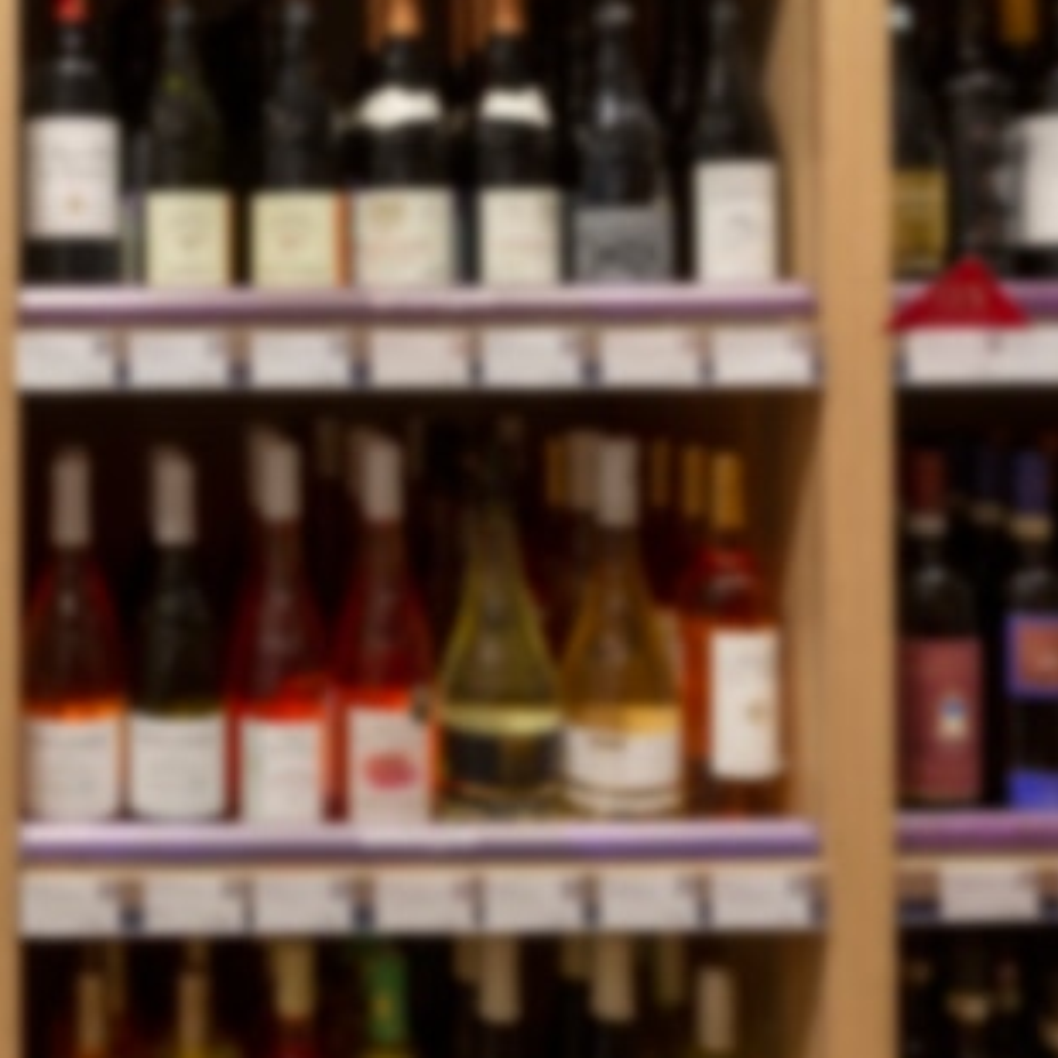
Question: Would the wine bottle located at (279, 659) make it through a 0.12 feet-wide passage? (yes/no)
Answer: no

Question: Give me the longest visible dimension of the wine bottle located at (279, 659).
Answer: about 1.1 feet

